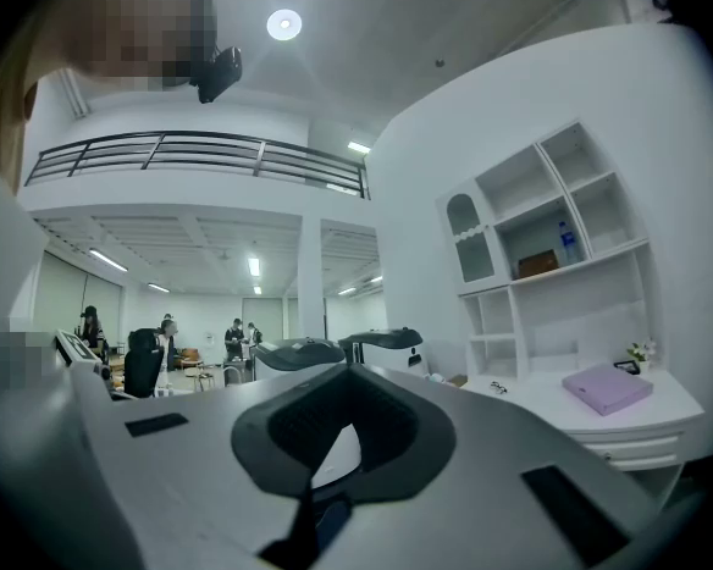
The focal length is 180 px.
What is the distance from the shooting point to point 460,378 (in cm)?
123.1

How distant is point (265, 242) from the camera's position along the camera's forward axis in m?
3.057

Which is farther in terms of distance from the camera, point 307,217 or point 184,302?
point 184,302

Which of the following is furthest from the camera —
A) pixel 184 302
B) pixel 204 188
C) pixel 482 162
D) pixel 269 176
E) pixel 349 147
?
pixel 184 302

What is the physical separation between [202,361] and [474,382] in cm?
748.4

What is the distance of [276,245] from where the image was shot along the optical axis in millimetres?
3217

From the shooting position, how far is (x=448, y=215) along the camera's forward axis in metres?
1.083

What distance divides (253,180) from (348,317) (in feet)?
18.041

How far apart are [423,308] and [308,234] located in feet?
4.761

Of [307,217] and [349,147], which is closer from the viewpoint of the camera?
[307,217]

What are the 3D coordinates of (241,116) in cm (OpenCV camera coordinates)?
(-200.3, -290.6, 214.7)

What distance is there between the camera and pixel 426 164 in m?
1.611

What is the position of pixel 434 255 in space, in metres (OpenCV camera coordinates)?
(0.712, -0.264, 1.612)

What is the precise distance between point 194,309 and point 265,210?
6.193 meters

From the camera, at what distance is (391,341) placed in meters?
1.339

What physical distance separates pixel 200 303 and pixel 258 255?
422.7 cm

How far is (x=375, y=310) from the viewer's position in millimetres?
7049

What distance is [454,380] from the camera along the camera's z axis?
4.043 ft

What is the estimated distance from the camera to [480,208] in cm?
90.3

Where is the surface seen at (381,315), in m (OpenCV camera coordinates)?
(0.966, 1.185, 7.082)

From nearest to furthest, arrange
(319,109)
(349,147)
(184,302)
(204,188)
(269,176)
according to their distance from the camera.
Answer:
1. (204,188)
2. (269,176)
3. (319,109)
4. (349,147)
5. (184,302)

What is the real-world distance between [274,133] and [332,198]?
6.005ft

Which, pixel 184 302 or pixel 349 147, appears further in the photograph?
pixel 184 302
